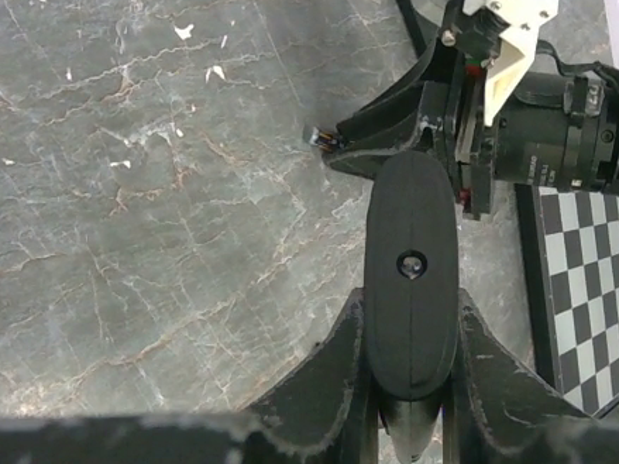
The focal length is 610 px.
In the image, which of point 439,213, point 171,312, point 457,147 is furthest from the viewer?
point 171,312

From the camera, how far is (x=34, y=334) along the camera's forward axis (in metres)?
0.264

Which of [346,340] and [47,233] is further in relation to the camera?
[47,233]

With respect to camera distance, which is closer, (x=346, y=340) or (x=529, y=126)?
(x=346, y=340)

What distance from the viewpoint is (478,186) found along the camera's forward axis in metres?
0.289

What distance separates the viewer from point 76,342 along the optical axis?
274 mm

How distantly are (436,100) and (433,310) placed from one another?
0.624 feet

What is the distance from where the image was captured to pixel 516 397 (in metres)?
0.079

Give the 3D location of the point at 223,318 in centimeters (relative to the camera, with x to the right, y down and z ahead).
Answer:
(-4.1, 4.3, 32.0)

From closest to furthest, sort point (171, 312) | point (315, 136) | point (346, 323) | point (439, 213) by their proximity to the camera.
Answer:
point (439, 213) → point (346, 323) → point (171, 312) → point (315, 136)

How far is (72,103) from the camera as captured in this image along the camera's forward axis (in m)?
0.281

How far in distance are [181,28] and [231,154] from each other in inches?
2.60

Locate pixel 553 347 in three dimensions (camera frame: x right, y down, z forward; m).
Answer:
(0.212, 0.101, 0.503)

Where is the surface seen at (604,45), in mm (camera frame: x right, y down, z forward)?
(360, -229, 692)

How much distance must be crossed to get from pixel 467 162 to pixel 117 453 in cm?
26.9

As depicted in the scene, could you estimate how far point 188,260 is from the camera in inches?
12.17

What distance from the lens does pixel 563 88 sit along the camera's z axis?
10.71 inches

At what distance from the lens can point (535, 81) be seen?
277 mm

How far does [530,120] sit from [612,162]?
1.71 inches

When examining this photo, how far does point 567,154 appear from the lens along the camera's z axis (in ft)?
0.874

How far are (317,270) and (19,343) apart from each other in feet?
0.512

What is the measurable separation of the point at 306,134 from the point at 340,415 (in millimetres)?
297

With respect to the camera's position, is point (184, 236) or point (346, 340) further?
point (184, 236)
